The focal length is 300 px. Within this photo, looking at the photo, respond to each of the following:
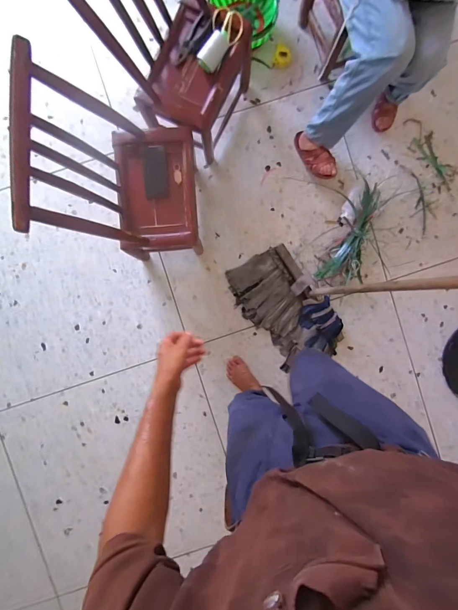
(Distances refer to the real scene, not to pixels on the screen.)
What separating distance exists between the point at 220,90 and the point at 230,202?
39.4cm

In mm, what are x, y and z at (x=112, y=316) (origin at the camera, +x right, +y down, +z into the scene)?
(-499, 49, 1299)

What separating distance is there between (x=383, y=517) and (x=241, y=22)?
4.279 feet

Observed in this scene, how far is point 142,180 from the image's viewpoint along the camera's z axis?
3.334ft

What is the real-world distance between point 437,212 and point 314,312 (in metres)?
0.70

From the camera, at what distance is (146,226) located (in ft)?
3.38

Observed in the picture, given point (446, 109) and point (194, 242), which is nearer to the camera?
point (194, 242)

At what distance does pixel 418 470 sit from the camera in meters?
0.30

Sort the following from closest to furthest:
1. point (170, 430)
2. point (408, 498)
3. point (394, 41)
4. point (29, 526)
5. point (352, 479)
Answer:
point (408, 498) < point (352, 479) < point (170, 430) < point (394, 41) < point (29, 526)

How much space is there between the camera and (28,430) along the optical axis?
4.285 feet

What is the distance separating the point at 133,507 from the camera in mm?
406

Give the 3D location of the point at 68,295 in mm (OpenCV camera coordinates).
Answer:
(-691, -42, 1298)

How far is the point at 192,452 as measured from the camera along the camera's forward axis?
1330 millimetres

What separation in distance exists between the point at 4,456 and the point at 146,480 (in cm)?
128.7

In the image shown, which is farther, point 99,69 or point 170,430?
point 99,69

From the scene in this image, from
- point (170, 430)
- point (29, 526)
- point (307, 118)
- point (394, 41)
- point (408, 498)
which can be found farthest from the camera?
point (29, 526)

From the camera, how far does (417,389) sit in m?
1.32

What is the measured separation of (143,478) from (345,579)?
1.078ft

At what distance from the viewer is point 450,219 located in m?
1.31

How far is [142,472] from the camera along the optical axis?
0.44 meters

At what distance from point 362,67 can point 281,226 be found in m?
0.57

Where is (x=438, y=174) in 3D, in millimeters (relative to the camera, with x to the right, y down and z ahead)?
(900, -563, 1302)

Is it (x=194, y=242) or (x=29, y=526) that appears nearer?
(x=194, y=242)
